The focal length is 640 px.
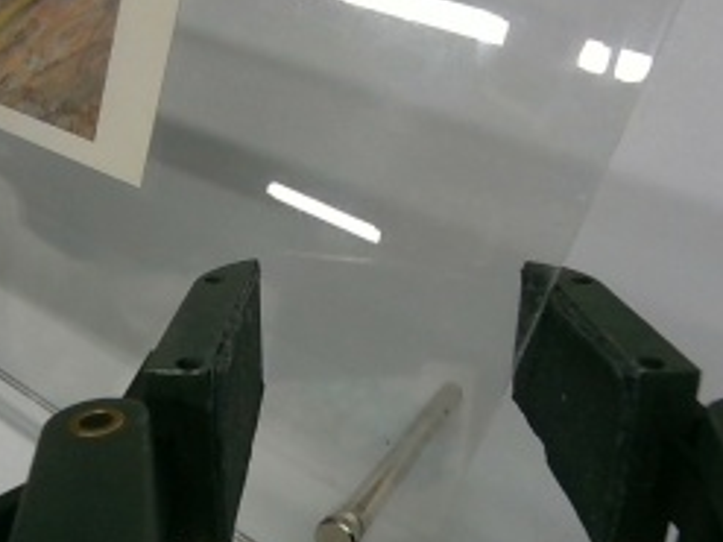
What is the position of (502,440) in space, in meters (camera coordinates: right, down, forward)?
(0.035, 0.042, 0.160)

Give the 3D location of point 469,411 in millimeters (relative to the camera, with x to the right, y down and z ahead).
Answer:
(28, 36, 165)

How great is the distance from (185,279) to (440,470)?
0.093m

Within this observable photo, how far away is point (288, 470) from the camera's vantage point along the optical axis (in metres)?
0.160

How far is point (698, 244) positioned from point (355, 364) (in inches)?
4.18

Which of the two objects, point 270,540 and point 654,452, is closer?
point 654,452

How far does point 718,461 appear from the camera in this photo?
0.069 metres

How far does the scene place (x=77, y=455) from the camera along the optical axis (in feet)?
0.206

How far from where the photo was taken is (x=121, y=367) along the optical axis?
0.578 ft

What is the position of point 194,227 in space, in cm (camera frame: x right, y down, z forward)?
(-5.3, -1.4, 20.1)

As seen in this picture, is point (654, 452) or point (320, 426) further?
point (320, 426)

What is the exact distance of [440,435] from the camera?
163 mm

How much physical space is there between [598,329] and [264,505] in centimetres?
10.1

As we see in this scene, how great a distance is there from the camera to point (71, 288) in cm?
19.1

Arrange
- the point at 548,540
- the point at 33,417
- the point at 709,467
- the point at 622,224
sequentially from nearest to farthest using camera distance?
the point at 709,467 < the point at 548,540 < the point at 33,417 < the point at 622,224

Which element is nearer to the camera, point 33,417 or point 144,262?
point 33,417

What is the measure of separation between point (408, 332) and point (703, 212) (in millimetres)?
98

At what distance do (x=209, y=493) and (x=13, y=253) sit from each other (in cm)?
15.6

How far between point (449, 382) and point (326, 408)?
33 mm

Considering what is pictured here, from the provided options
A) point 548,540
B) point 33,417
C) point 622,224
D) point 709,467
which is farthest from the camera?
point 622,224

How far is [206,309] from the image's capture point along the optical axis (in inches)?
3.60

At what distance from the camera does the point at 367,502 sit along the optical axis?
6.00 inches

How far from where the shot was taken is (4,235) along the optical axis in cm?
20.3
